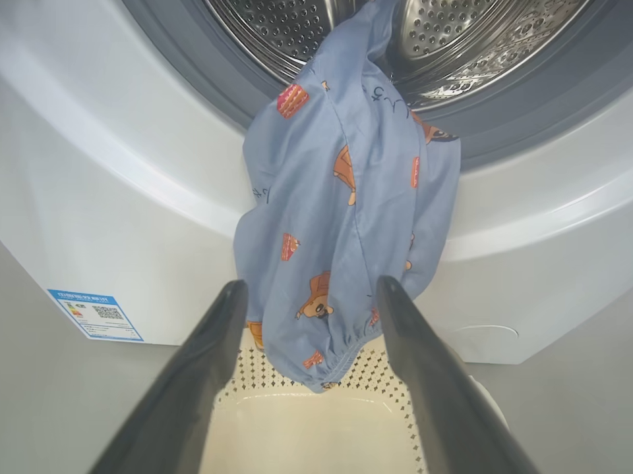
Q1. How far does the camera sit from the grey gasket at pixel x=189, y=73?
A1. 17.0 cm

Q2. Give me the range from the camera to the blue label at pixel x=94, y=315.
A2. 34.4 cm

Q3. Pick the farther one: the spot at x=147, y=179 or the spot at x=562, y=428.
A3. the spot at x=562, y=428

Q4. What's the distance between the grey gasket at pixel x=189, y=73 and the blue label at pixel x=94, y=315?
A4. 29.6 cm

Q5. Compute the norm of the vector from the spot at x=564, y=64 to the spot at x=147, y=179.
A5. 27.3 cm

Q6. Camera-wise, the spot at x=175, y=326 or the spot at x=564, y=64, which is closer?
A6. the spot at x=564, y=64

